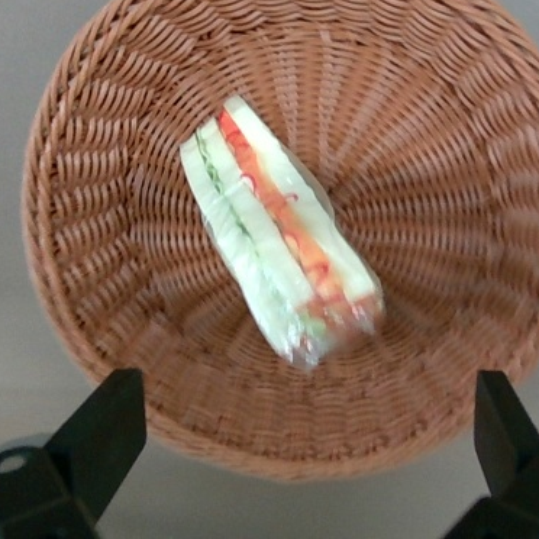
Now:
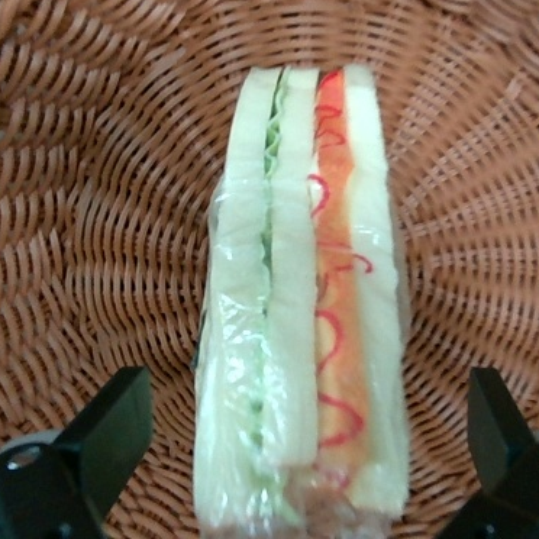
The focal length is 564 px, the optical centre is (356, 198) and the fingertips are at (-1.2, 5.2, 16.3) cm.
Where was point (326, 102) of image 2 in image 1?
[228, 131]
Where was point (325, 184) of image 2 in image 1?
[249, 174]
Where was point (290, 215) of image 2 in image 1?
[242, 202]
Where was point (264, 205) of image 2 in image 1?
[226, 207]
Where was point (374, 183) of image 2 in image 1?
[272, 154]
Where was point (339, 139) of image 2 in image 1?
[244, 146]
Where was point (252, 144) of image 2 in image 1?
[204, 183]
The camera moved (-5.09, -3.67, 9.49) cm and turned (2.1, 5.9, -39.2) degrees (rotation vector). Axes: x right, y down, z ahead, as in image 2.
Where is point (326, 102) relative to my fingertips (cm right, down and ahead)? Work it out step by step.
In image 1: (228, 131)
Lens distortion: small
Without the rotation = (228, 131) rotated by (-2.1, -5.9, 39.2) degrees = (237, 63)
Disparity in x = 237 − 326 = -89 px
Pixels from centre = 237 − 356 = -119 px
Depth = (focal length × move right − pixels from centre × move ahead) ÷ disparity = (564 × (-5.09) − (-119) × 9.49) ÷ (-89) = (-2870.76 − (-1129.31)) ÷ (-89) = -1741.45 ÷ (-89) = 19.6 cm
Right of the camera = (x − centre x) × depth ÷ focal length = (326 − 356) × 19.6 ÷ 564 = -1.0 cm
Down from the camera = (y − centre y) × depth ÷ focal length = (102 − 198) × 19.6 ÷ 564 = -3.3 cm
From the fingertips = (right, down, depth) − fingertips = (-1.0, -3.3, 19.6) − (-1.2, 5.2, 16.3) = (0.2, -8.5, 3.3) cm
Between the fingers? no
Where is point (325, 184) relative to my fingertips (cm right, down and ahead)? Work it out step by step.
In image 1: (249, 174)
Lens distortion: small
Without the rotation = (249, 174) rotated by (-2.1, -5.9, 39.2) degrees = (226, 110)
Disparity in x = 226 − 325 = -99 px
Pixels from centre = 226 − 356 = -130 px
Depth = (focal length × move right − pixels from centre × move ahead) ÷ disparity = (564 × (-5.09) − (-130) × 9.49) ÷ (-99) = (-2870.76 − (-1233.7)) ÷ (-99) = -1637.06 ÷ (-99) = 16.5 cm
Right of the camera = (x − centre x) × depth ÷ focal length = (325 − 356) × 16.5 ÷ 564 = -0.9 cm
Down from the camera = (y − centre y) × depth ÷ focal length = (184 − 198) × 16.5 ÷ 564 = -0.4 cm
From the fingertips = (right, down, depth) − fingertips = (-0.9, -0.4, 16.5) − (-1.2, 5.2, 16.3) = (0.3, -5.6, 0.2) cm
Between the fingers? no
